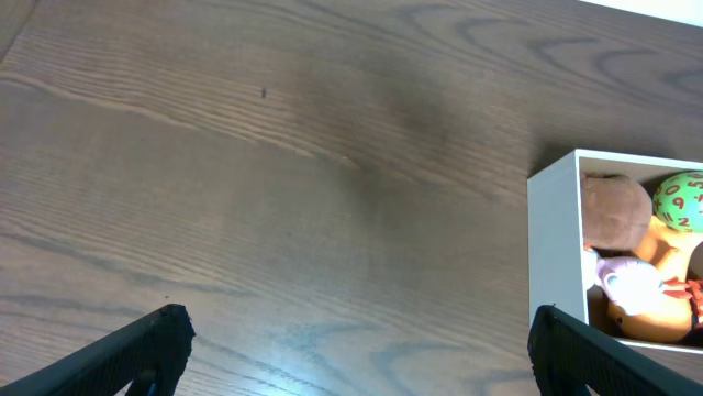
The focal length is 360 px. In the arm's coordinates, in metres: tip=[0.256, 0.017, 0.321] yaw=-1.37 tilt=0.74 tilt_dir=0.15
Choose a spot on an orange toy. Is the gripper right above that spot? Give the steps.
Orange toy: at (662, 325)
Where the gripper would land: (338, 307)
Offset right in the picture ≈ 0.333 m
Offset up in the picture ≈ -0.013 m
Picture right, in the arm's axes = (cos(yaw), sin(yaw)) = (cos(-1.37), sin(-1.37)) = (0.199, -0.980)
Picture up, in the arm's axes = (-sin(yaw), cos(yaw)) = (0.980, 0.199)
Move = offset right × picture right + offset up × picture up = 0.333 × (0.199, -0.980) + (-0.013) × (0.980, 0.199) = (0.054, -0.329) m
New position = tip + move = (0.256, 0.017) + (0.054, -0.329) = (0.310, -0.312) m
Length of the move = √(0.054² + (-0.329)²) = 0.333 m
Lined up (within 0.02 m)? 0.333 ≥ 0.02, so no
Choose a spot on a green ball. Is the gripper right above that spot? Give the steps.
Green ball: at (677, 199)
Where the gripper would land: (338, 307)
Offset right in the picture ≈ 0.347 m
Offset up in the picture ≈ 0.112 m
Picture right, in the arm's axes = (cos(yaw), sin(yaw)) = (cos(-1.37), sin(-1.37)) = (0.199, -0.980)
Picture up, in the arm's axes = (-sin(yaw), cos(yaw)) = (0.980, 0.199)
Move = offset right × picture right + offset up × picture up = 0.347 × (0.199, -0.980) + 0.112 × (0.980, 0.199) = (0.179, -0.318) m
New position = tip + move = (0.256, 0.017) + (0.179, -0.318) = (0.435, -0.301) m
Length of the move = √(0.179² + (-0.318)²) = 0.365 m
Lined up (within 0.02 m)? 0.365 ≥ 0.02, so no
